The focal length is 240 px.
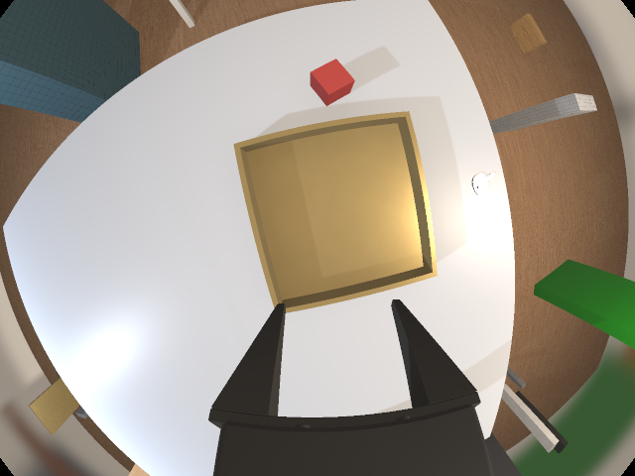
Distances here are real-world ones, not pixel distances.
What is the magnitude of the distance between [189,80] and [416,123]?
0.290 m

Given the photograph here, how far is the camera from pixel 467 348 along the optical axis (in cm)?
30.6

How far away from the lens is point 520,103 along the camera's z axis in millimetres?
1095

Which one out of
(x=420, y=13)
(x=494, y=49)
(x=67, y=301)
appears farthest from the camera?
(x=494, y=49)

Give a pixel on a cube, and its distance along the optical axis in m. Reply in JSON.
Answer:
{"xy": [331, 81], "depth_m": 0.209}

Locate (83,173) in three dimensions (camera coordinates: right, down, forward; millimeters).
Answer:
(-365, -102, 239)

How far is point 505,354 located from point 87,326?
78.7 cm

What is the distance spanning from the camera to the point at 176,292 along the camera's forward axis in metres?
0.273

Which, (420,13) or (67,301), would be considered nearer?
(420,13)

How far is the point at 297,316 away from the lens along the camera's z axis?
0.283 m

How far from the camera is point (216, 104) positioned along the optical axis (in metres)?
0.238

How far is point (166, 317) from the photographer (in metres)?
0.279

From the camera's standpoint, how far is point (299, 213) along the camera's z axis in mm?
260

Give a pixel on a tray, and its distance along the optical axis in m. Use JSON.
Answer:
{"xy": [338, 209], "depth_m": 0.261}

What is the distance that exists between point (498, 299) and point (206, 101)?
0.496 meters

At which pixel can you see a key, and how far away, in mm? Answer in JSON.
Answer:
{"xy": [481, 182], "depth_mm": 261}

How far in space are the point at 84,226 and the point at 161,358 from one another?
244mm

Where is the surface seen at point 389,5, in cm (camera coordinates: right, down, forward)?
(10.3, -33.2, 21.7)

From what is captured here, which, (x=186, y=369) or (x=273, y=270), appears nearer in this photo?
(x=273, y=270)

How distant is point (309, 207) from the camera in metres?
0.259
